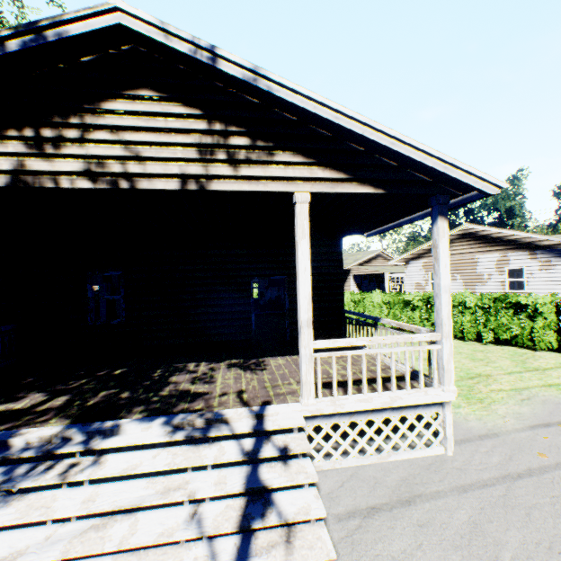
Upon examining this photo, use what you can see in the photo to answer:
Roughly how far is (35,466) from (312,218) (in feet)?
20.2

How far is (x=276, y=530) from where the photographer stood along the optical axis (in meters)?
3.36

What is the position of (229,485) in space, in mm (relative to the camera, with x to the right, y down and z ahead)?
(-625, 2514, 3564)

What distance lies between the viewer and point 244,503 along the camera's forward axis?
11.6 ft

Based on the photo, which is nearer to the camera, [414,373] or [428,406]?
[428,406]

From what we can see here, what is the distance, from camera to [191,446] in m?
4.08

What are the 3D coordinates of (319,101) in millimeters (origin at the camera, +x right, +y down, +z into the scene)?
(555, -2548, 4055)

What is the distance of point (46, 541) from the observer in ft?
10.1

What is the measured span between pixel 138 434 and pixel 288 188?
167 inches

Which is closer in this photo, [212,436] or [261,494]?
[261,494]

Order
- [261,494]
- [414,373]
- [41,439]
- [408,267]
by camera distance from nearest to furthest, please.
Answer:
[261,494] → [41,439] → [414,373] → [408,267]

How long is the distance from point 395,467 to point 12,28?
8058mm

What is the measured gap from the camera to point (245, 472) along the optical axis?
12.4ft

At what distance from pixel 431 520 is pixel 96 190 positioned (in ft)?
20.8

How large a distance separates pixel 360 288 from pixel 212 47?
32.2 meters

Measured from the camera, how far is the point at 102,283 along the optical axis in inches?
541

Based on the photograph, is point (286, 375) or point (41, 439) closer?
point (41, 439)

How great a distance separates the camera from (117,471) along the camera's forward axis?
3.57 metres

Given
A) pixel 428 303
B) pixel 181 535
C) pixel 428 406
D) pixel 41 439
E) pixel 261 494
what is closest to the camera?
pixel 181 535

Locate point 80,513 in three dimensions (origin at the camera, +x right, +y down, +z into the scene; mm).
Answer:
(-2225, 2590, 3216)

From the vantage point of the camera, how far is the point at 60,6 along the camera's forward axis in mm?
16522

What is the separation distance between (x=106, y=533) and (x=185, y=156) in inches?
190

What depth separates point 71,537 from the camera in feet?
10.2
